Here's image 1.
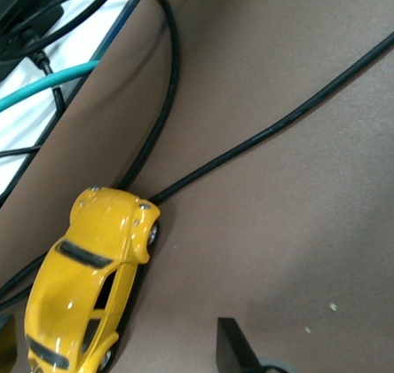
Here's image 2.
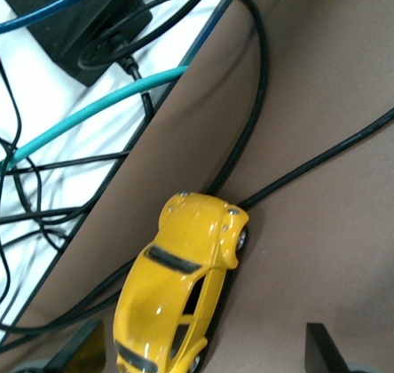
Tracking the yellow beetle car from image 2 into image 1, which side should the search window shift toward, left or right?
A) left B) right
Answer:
A) left
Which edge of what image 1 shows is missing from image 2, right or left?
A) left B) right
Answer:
B) right
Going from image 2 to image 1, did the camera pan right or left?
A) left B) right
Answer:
B) right
